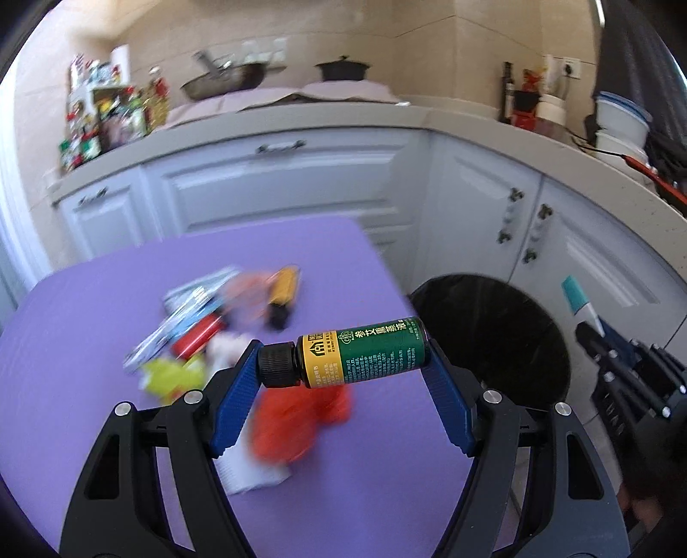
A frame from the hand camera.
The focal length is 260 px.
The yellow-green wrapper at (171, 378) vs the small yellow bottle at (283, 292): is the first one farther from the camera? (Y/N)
N.
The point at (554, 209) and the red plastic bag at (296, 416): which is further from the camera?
The point at (554, 209).
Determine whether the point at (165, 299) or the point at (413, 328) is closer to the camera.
The point at (413, 328).
